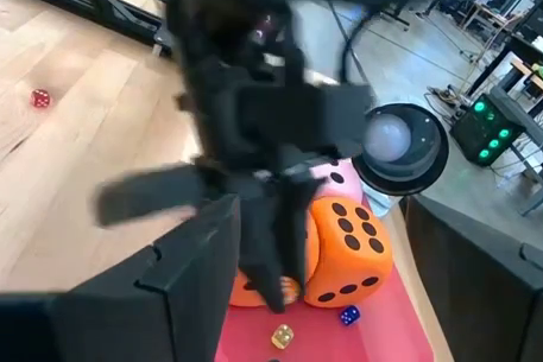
(1) How far in the gripper's pointing direction does the orange die at [354, 267] lie beyond the fingertips? Give it in cm.
Solution: 18.3
(2) From the camera, how far is the small amber die at [283, 336]? Give it in cm.
Solution: 32.8
(3) Please say whether the orange die at [354, 267] lies to the right of the robot's hand. True or false?
Solution: true
